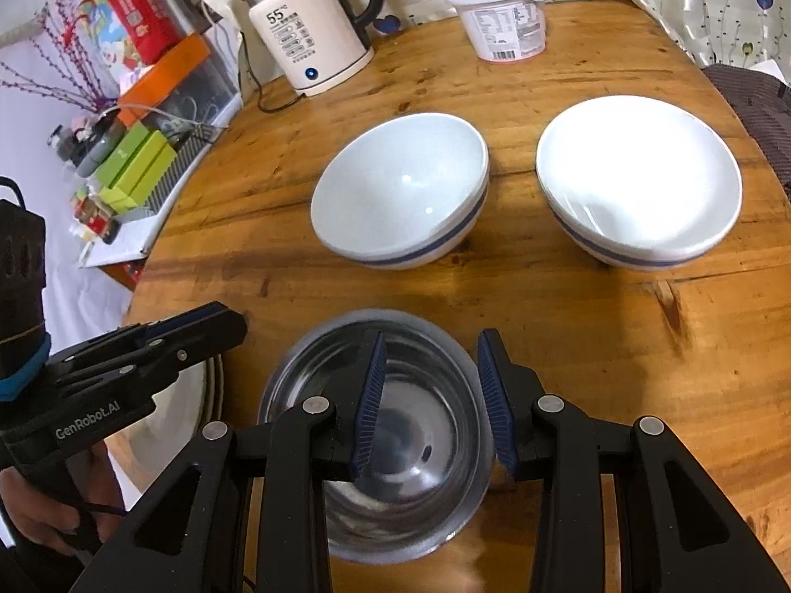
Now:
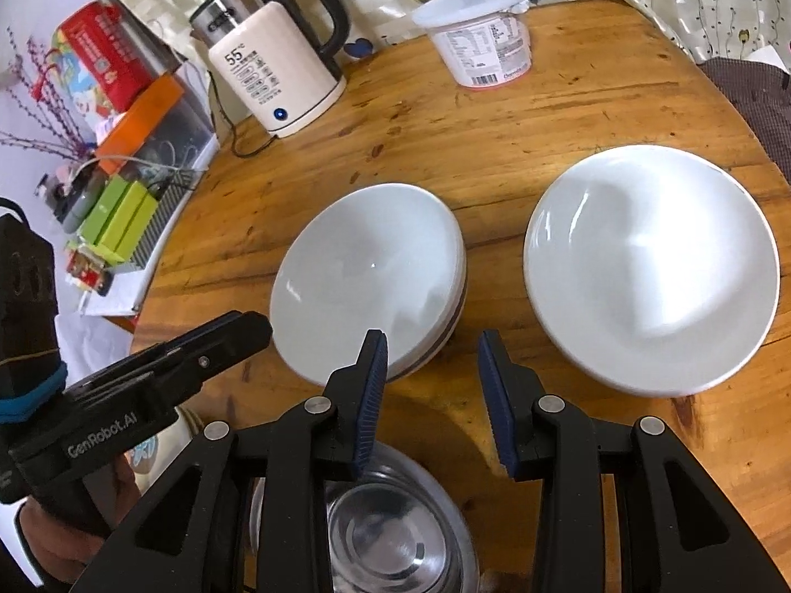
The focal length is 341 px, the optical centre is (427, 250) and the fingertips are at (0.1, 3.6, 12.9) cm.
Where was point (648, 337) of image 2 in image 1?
[636, 248]
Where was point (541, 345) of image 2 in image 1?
[544, 253]
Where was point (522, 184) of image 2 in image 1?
[531, 135]
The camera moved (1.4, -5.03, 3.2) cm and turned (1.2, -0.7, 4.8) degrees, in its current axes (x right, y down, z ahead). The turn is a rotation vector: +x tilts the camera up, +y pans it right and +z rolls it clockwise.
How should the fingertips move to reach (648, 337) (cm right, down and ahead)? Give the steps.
In image 1: (636, 248)
Lens distortion: too large to triangulate
Estimated depth ~ 12.8 cm
Right of the camera ~ 10.0 cm
Down from the camera ~ 3.9 cm
Offset = (right, down, depth) - fingertips = (10.0, 3.9, 12.8) - (0.1, 3.6, 12.9) = (9.9, 0.3, -0.1) cm
Between the fingers? no
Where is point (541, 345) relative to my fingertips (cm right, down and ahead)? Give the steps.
In image 1: (544, 253)
Lens distortion: too large to triangulate
Estimated depth ~ 16.7 cm
Right of the camera ~ 5.9 cm
Down from the camera ~ 5.0 cm
Offset = (right, down, depth) - fingertips = (5.9, 5.0, 16.7) - (0.1, 3.6, 12.9) = (5.8, 1.4, 3.8) cm
Between the fingers? no
